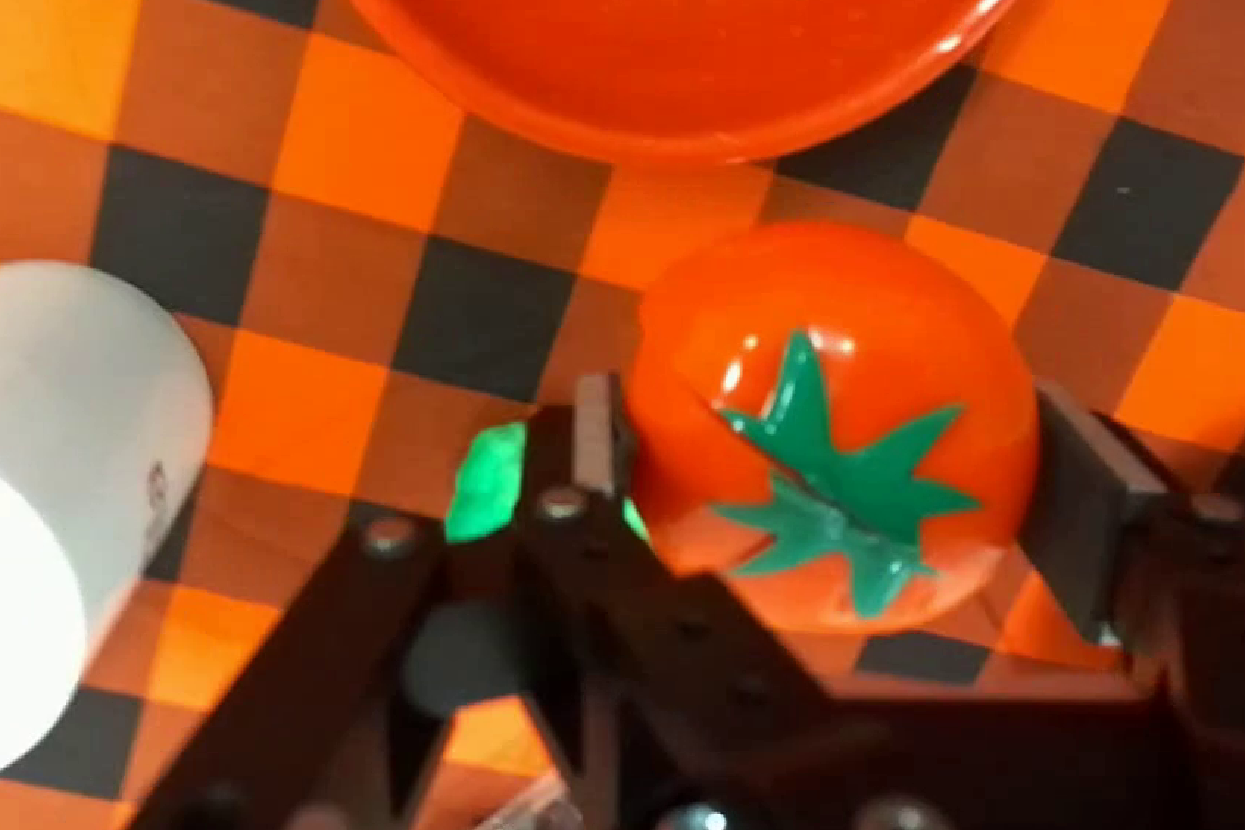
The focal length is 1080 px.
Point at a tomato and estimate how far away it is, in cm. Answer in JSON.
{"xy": [833, 406], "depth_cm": 14.3}
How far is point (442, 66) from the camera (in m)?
0.220
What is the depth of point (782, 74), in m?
0.241
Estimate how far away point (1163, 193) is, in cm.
29.7
